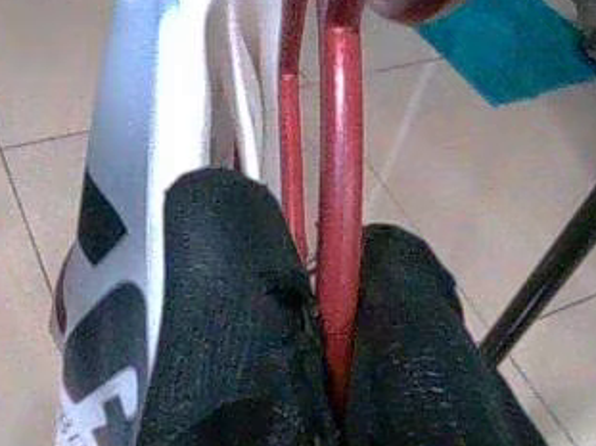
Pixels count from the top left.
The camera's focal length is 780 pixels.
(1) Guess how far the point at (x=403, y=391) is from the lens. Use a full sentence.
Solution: Seen from the camera, the point at (x=403, y=391) lies at a depth of 0.065 meters.
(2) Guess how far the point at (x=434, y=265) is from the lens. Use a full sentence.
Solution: Seen from the camera, the point at (x=434, y=265) lies at a depth of 0.085 meters.
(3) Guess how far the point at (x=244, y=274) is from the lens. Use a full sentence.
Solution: Seen from the camera, the point at (x=244, y=274) lies at a depth of 0.070 meters.
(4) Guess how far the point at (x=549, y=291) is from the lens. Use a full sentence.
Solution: Seen from the camera, the point at (x=549, y=291) lies at a depth of 0.555 meters.
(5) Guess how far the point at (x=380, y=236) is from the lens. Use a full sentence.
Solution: Seen from the camera, the point at (x=380, y=236) lies at a depth of 0.085 meters.
